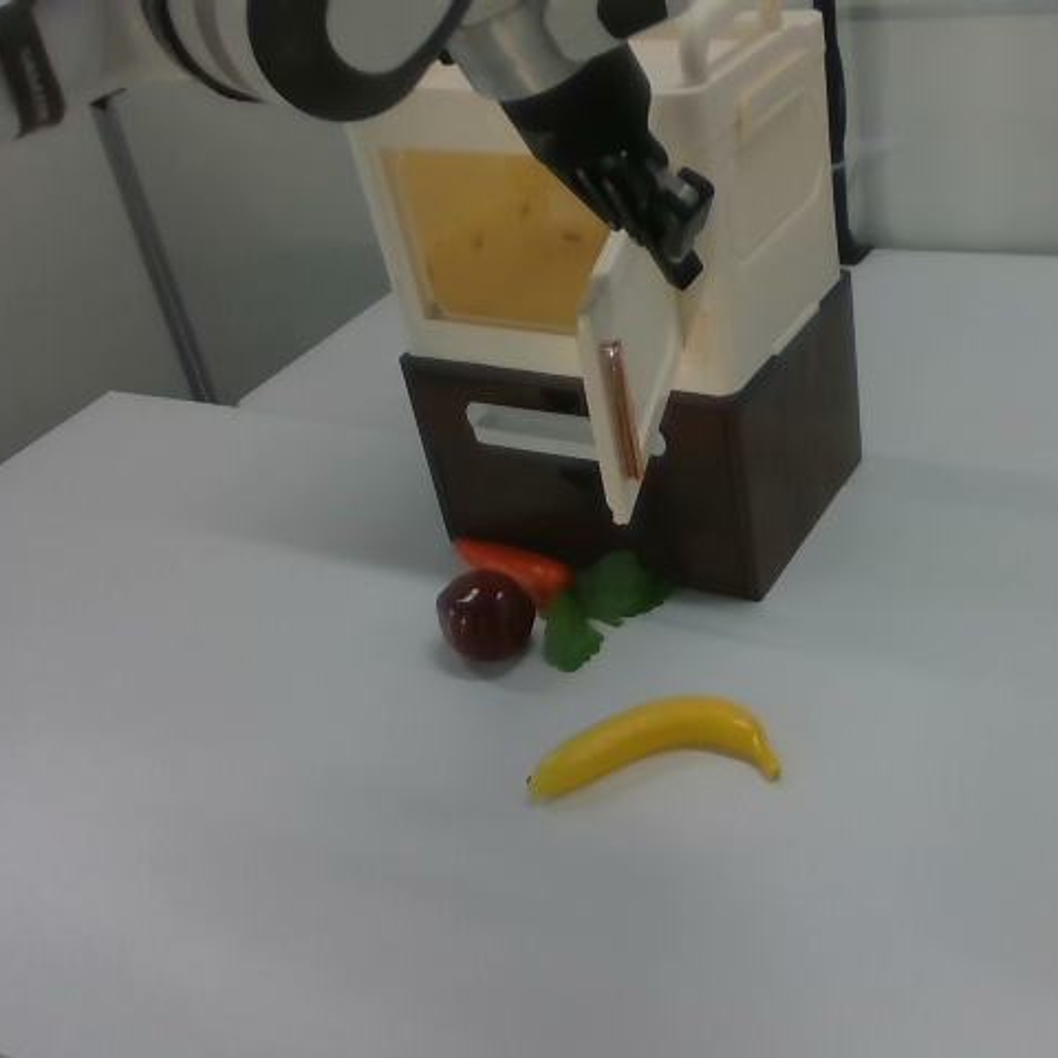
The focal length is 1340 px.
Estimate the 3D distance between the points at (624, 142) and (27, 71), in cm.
28.5
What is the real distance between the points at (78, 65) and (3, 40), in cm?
3.5
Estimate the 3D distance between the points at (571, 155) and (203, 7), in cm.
20.0
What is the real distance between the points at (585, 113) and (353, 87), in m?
0.15
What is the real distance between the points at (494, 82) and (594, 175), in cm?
10.4
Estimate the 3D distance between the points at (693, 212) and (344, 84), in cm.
21.7
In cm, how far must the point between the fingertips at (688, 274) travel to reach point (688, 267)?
2.2
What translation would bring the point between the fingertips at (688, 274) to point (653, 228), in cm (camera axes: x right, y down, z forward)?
-2.1, -1.6, -5.6
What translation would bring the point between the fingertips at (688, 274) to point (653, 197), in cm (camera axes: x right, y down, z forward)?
-2.0, -2.7, -8.5
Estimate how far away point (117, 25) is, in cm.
61.7
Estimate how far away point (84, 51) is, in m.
0.61
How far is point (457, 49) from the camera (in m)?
0.66
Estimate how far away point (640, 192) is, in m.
0.74
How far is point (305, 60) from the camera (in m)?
0.56
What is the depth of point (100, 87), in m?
0.62
